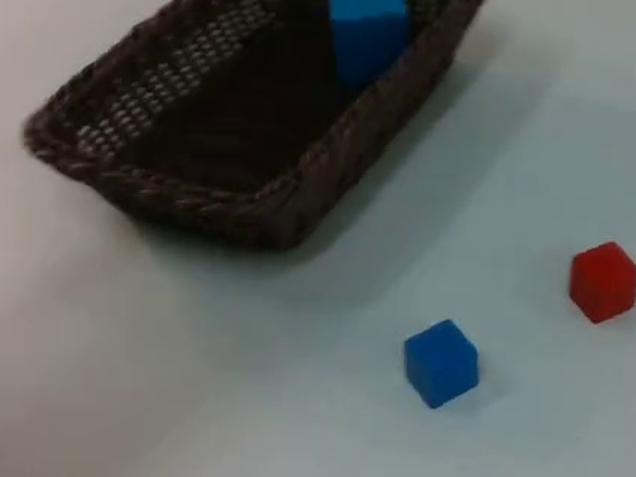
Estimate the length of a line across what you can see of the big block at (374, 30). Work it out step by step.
Physical size: about 5.1 cm
Opposite edges: (333, 36), (410, 26)
Size in pixels = sqrt((410 - 333)^2 + (36 - 26)^2) = 78 px
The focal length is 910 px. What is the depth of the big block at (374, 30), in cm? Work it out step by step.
Depth = focal length * physical size / size in pixels = 910 * 5.1 / 78 = 59.5 cm
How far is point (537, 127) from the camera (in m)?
0.623
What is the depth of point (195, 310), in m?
0.523
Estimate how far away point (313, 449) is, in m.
0.457
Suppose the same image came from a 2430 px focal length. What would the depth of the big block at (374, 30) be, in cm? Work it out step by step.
Depth = focal length * physical size / size in pixels = 2430 * 5.1 / 78 = 158.9 cm
